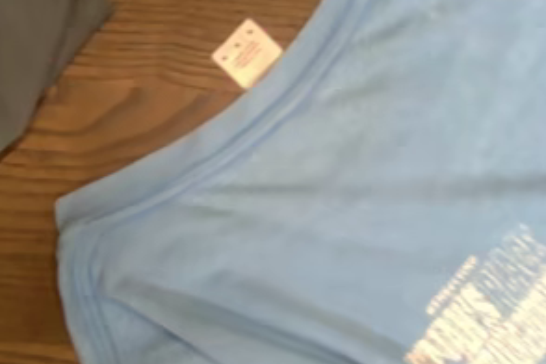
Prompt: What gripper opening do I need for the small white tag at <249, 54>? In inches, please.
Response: 1.0 in

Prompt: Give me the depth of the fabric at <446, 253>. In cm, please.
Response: 28.4 cm

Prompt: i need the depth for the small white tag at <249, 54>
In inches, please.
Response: 11.1 in

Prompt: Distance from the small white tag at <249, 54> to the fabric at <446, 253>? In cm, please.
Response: 13.2 cm

